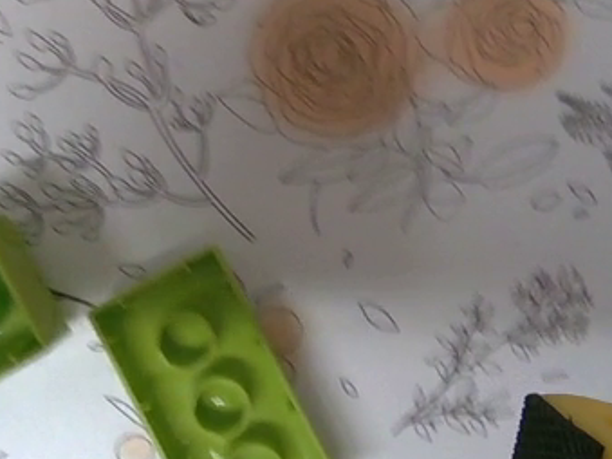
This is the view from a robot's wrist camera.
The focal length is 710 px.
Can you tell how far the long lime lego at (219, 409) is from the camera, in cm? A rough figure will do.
Roughly 16cm.
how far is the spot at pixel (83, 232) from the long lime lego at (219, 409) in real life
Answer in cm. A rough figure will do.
About 5cm, straight-line.
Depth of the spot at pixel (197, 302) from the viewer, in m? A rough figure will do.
Around 0.16m.
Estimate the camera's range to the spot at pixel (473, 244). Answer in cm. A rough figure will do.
That's 17cm.
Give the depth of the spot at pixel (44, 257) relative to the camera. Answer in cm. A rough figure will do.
Estimated at 16cm.
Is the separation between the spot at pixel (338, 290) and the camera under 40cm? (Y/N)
Y
